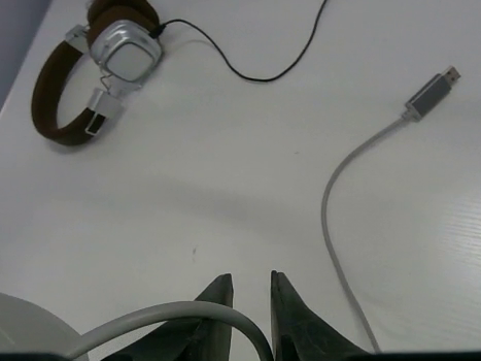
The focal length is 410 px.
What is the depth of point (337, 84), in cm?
37.6
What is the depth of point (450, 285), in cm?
28.8
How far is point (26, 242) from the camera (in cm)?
49.8
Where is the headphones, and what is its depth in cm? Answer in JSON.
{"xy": [115, 36], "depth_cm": 43.2}
